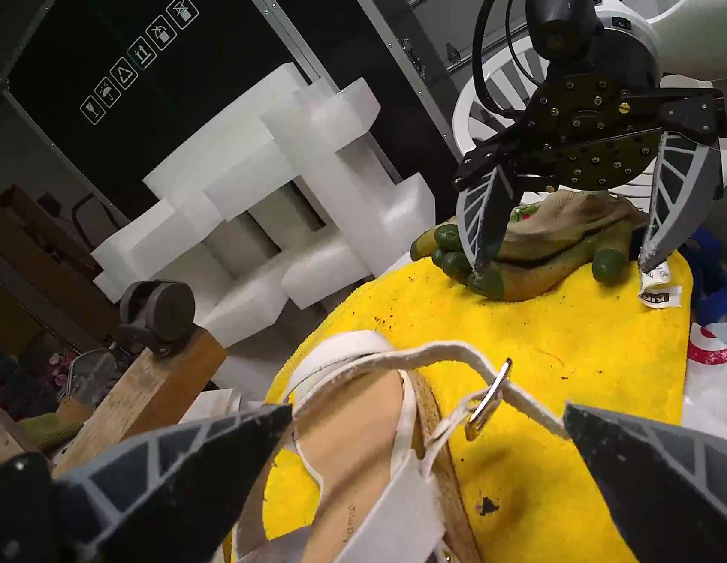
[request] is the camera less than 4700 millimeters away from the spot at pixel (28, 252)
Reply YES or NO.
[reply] YES
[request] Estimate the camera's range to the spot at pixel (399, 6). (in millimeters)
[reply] about 1296 millimeters
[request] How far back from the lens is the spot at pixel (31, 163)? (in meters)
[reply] about 2.616 meters
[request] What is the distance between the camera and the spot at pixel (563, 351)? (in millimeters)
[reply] about 220 millimeters
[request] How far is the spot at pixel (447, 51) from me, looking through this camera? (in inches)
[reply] about 109.3 inches
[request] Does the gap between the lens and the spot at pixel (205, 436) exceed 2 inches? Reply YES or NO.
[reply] YES
